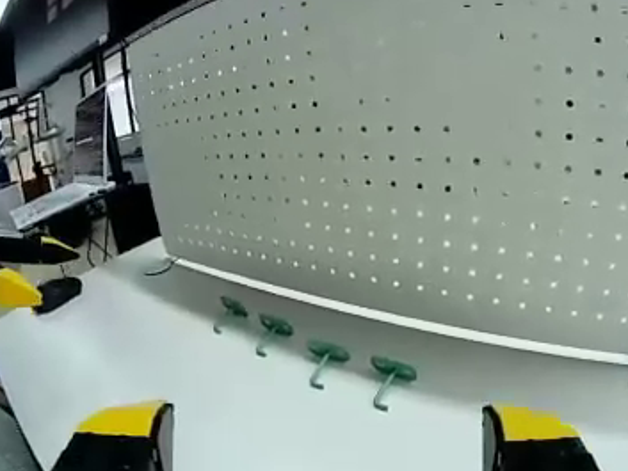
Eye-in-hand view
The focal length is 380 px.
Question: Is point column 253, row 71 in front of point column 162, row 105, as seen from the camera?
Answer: Yes

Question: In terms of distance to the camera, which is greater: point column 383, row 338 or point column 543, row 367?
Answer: Farther: point column 383, row 338

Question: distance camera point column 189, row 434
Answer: 10.7 in, roughly.

